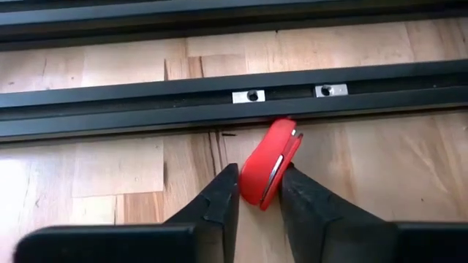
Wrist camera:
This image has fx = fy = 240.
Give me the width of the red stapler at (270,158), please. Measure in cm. 1.6 centimeters wide.
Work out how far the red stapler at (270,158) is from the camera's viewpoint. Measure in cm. Approximately 10.0 centimeters.
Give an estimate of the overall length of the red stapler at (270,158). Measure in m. It comes to about 0.041 meters.
